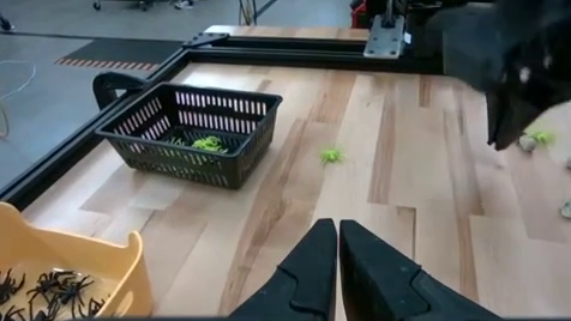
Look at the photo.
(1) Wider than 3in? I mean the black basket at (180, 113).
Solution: yes
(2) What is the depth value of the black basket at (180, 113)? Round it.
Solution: 45cm
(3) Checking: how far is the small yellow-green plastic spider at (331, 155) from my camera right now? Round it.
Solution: 41cm
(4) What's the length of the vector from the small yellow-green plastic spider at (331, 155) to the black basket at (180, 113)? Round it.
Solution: 19cm
